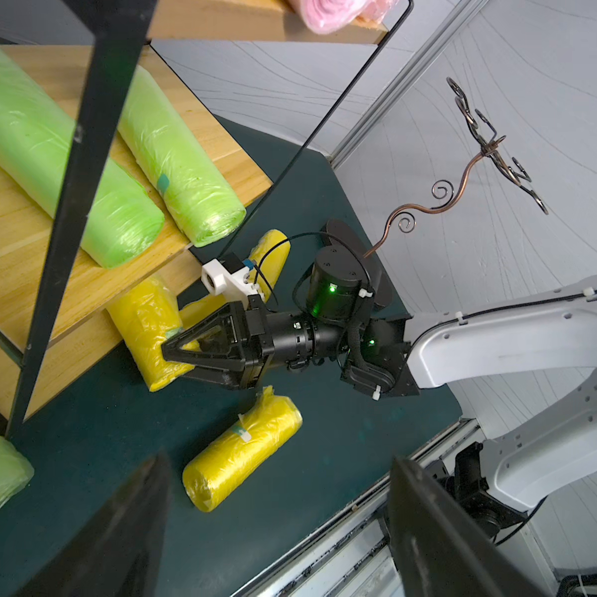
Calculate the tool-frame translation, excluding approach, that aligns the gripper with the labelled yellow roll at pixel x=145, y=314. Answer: left 13.8 cm and down 8.7 cm
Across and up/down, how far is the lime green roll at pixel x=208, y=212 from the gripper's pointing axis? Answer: left 5.5 cm and up 2.1 cm
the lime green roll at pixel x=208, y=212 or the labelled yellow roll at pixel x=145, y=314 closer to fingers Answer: the lime green roll
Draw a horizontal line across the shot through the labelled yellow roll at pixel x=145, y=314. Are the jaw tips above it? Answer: no
